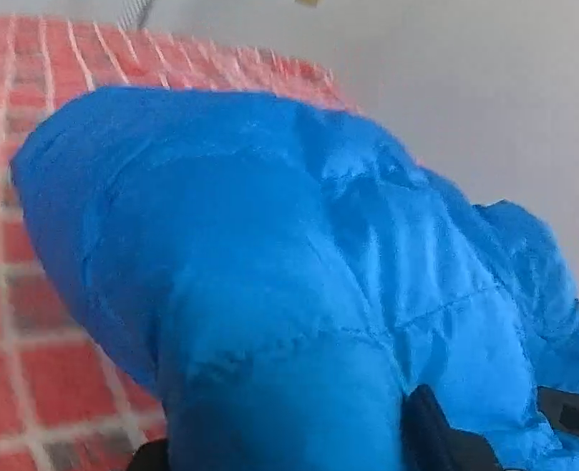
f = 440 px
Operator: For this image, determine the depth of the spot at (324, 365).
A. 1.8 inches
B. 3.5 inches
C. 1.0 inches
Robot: B
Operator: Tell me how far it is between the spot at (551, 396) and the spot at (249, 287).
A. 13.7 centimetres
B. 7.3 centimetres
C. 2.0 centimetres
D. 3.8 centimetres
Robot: A
